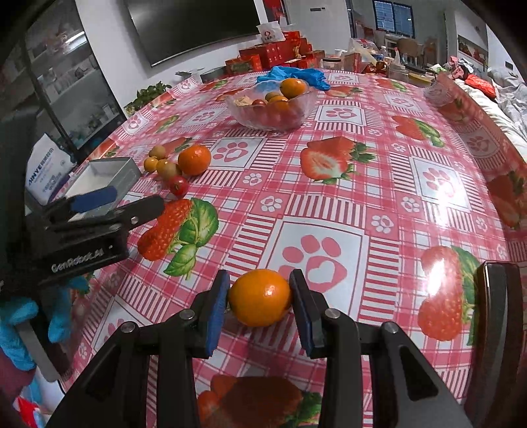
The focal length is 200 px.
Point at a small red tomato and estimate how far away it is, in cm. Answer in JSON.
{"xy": [178, 184], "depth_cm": 20.6}
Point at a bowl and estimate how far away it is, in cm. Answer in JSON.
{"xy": [277, 116], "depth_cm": 22.2}
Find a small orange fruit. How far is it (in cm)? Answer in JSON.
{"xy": [260, 296], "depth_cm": 9.7}
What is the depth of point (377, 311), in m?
0.107
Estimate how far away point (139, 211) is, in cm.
13.8
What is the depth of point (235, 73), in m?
1.666
